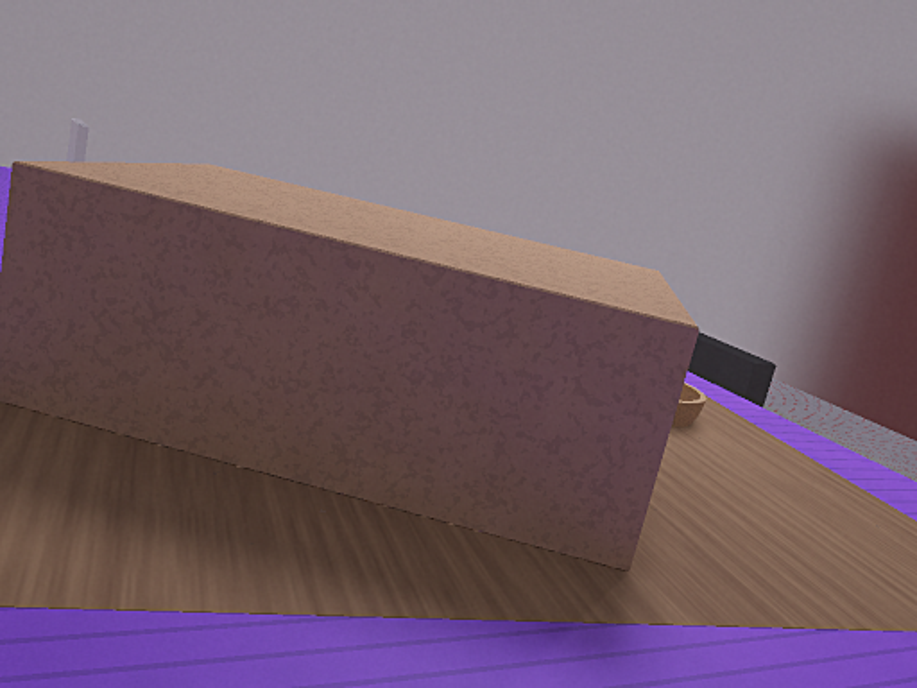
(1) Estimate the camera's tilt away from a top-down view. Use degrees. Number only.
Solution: 77
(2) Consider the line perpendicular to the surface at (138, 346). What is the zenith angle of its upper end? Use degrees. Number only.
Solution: 90
